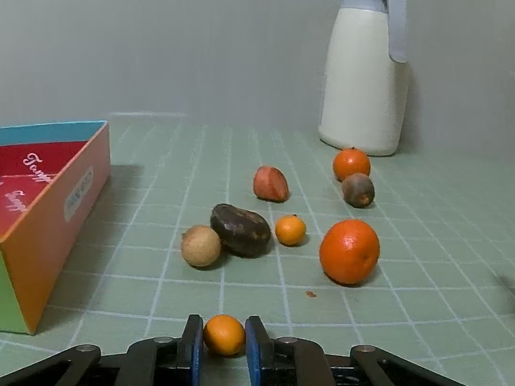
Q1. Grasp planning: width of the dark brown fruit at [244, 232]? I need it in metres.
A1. 0.04 m

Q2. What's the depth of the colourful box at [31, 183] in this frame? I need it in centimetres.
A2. 33 cm

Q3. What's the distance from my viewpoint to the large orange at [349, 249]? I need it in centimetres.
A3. 20 cm

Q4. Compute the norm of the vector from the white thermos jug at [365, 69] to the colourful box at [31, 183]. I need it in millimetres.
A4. 430 mm

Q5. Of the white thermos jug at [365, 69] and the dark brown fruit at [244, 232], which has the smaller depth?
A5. The dark brown fruit

